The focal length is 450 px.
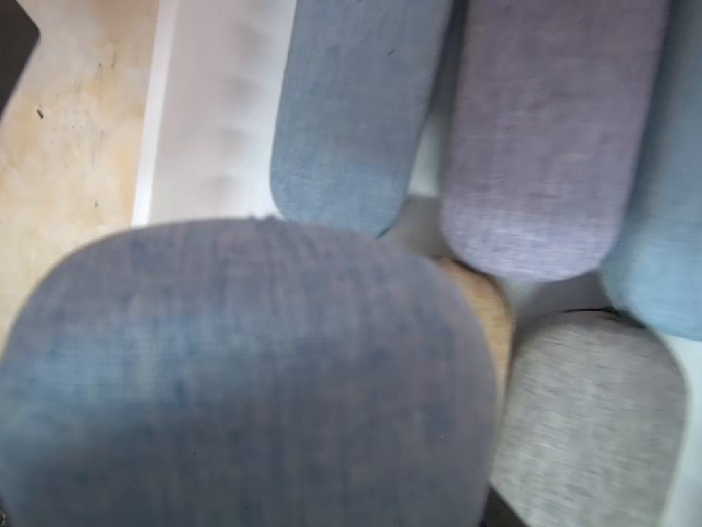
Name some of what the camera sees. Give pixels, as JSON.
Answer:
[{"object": "blue case", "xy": [246, 402]}]

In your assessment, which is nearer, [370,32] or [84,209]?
[370,32]

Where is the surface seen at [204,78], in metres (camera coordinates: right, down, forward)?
(-0.065, -0.077, 0.187)

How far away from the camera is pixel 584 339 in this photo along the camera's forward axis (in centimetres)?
19.2

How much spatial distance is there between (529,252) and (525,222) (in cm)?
1.1

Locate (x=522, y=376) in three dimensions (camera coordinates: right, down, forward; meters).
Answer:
(0.063, 0.039, 0.197)

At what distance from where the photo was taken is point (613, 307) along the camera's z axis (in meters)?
0.201

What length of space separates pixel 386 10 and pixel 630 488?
0.184 meters

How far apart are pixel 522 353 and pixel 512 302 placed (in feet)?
0.068

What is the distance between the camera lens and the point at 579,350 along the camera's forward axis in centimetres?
19.1

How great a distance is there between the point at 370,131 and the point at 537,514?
15.1 cm

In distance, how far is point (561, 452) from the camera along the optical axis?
0.195 meters

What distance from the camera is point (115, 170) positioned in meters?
0.242

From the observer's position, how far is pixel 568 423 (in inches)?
7.62

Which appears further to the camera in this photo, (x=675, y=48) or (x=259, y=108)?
(x=259, y=108)

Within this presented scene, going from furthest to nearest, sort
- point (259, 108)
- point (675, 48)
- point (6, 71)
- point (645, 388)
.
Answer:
point (259, 108) → point (645, 388) → point (675, 48) → point (6, 71)

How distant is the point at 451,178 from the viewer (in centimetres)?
17.8

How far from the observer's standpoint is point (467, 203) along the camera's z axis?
179 mm
